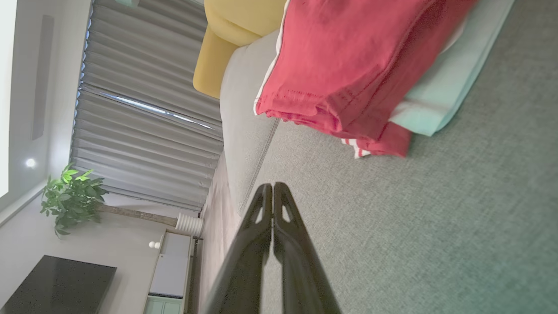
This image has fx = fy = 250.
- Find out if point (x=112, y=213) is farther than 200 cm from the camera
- yes
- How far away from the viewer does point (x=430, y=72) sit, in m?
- approximately 0.140 m
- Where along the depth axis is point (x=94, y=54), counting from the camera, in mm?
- approximately 3109 mm
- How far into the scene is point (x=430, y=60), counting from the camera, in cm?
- approximately 13.4 cm
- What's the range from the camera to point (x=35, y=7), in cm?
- approximately 239.3 cm
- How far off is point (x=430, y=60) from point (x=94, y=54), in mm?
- approximately 4056 mm
